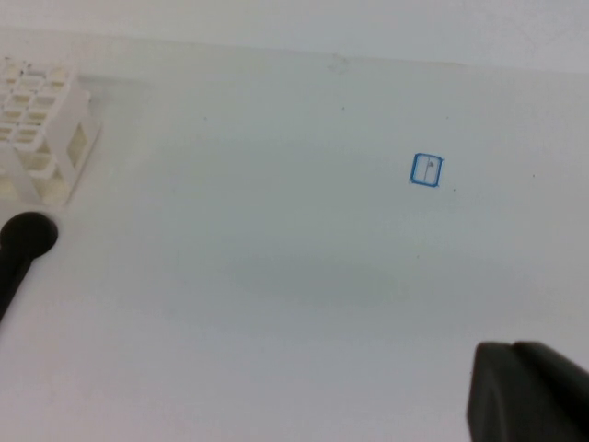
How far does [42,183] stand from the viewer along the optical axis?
460mm

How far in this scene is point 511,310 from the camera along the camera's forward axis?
0.432m

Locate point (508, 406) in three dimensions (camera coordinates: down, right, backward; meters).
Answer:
(0.028, 0.035, -0.089)

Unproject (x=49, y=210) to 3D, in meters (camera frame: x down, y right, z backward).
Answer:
(-0.014, -0.199, -0.470)

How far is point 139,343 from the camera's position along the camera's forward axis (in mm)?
402

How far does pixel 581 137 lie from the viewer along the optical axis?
0.554 m

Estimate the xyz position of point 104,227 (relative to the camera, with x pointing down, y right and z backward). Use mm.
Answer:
(0, -151, -463)

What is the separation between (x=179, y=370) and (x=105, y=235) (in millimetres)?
137

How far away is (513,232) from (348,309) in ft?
0.545

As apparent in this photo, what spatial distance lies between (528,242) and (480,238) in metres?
0.040

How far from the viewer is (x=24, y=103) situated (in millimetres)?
445

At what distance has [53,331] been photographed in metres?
0.405

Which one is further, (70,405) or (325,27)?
(325,27)

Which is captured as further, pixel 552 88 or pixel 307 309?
pixel 552 88

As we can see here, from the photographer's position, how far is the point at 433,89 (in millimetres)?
587

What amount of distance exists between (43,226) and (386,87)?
14.15 inches

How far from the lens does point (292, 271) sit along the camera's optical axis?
1.456 ft

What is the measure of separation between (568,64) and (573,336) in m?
0.334

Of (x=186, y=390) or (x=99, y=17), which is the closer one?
(x=186, y=390)

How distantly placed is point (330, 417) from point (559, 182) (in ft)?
1.019

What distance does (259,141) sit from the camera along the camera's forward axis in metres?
0.531
